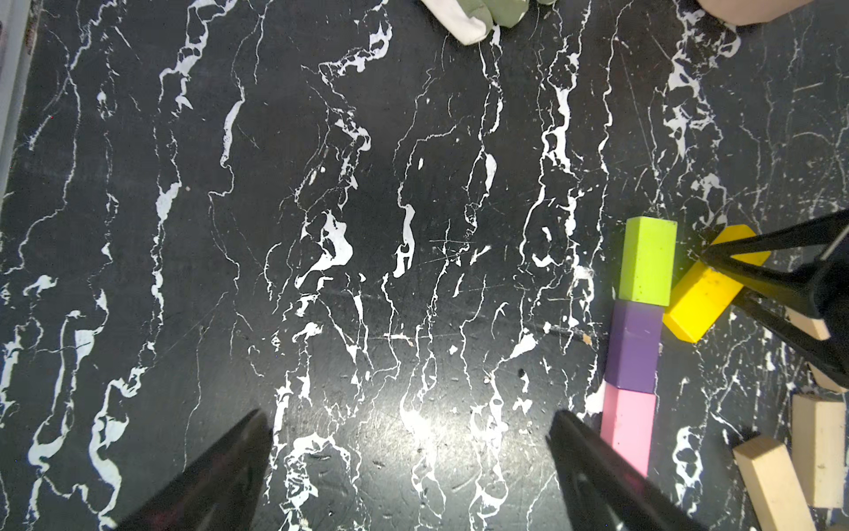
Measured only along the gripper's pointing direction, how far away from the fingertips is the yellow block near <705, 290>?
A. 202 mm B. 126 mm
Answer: B
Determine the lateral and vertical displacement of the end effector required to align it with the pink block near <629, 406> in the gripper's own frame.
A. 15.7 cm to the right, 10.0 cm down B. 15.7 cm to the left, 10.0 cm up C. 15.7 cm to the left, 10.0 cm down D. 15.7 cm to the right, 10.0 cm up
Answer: A
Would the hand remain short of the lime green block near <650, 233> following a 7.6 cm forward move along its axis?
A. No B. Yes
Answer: B
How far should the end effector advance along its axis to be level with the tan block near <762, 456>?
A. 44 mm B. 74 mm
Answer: B
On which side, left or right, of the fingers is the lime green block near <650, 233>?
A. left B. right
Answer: B
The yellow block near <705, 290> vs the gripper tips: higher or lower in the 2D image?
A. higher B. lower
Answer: A
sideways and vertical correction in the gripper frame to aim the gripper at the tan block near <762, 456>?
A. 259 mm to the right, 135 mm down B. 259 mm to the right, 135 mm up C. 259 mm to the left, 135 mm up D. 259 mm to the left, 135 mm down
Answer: A
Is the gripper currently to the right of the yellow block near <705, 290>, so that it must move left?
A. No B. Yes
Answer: A
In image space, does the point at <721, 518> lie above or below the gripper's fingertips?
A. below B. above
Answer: A
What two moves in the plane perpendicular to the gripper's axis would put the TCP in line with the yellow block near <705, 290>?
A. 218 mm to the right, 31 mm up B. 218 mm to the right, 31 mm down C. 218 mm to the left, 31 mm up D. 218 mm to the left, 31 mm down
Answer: B
